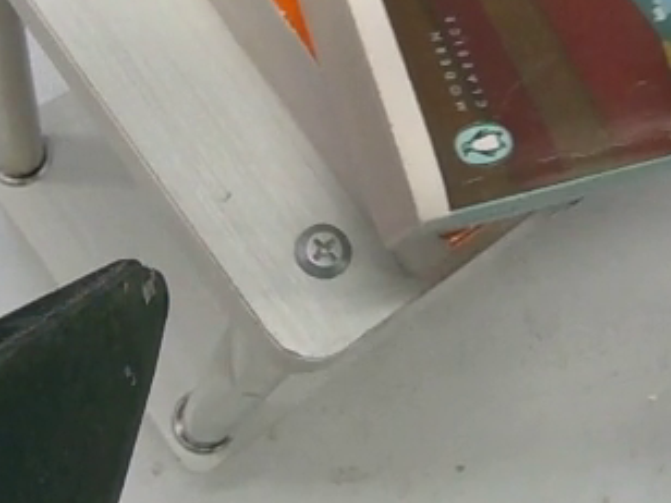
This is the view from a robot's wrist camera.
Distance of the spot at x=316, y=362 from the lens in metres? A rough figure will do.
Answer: Maybe 0.20 m.
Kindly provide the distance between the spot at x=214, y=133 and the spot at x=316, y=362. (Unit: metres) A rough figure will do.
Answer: My estimate is 0.05 m.
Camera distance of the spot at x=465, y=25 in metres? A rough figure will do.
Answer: Looks like 0.17 m.
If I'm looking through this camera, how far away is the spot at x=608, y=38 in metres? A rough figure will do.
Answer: It's 0.18 m away.
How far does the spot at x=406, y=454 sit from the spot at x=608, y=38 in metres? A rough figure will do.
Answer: Somewhere around 0.41 m.
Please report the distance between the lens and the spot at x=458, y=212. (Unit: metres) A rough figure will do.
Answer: Somewhere near 0.16 m.
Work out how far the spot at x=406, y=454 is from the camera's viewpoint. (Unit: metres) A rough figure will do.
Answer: Looks like 0.55 m.
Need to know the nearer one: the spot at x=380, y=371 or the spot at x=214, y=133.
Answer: the spot at x=214, y=133
